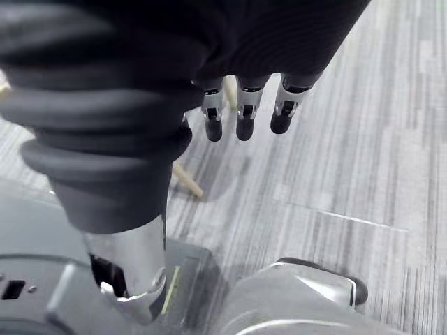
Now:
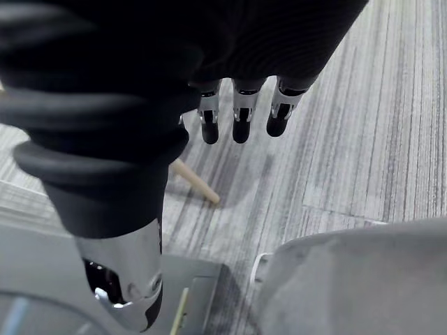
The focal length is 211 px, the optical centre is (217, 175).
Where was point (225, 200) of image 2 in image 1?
[207, 194]
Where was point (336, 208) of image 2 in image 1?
[297, 201]
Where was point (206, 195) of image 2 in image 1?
[191, 190]
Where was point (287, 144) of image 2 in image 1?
[262, 148]
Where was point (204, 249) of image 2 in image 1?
[189, 236]
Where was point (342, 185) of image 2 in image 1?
[303, 184]
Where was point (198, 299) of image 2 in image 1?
[186, 275]
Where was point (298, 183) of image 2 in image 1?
[269, 181]
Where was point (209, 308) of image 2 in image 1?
[194, 284]
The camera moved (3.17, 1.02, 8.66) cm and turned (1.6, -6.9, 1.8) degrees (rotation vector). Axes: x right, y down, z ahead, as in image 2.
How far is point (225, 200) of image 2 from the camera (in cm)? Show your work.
Match in image 1: (207, 194)
Lens distortion: small
With the camera's turn undone = (207, 194) rotated by (-1.6, 6.9, -1.8) degrees = (233, 200)
Parallax in x = 233 - 225 = 8 px, too small to triangulate
Estimated depth ~ 57.8 cm
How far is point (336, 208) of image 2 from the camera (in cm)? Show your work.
Match in image 1: (297, 201)
Lens distortion: small
With the camera's turn undone = (297, 201) rotated by (-1.6, 6.9, -1.8) degrees = (329, 206)
Parallax in x = 329 - 336 = -7 px, too small to triangulate
Estimated depth ~ 46.0 cm
